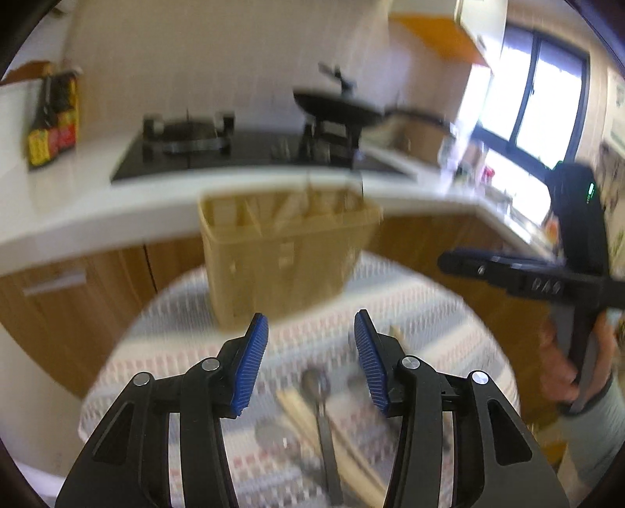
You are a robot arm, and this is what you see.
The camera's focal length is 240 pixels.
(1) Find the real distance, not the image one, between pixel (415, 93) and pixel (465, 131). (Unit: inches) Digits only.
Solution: 15.9
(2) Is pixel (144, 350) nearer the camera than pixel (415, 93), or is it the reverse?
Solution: pixel (144, 350)
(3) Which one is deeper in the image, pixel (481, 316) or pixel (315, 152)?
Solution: pixel (481, 316)
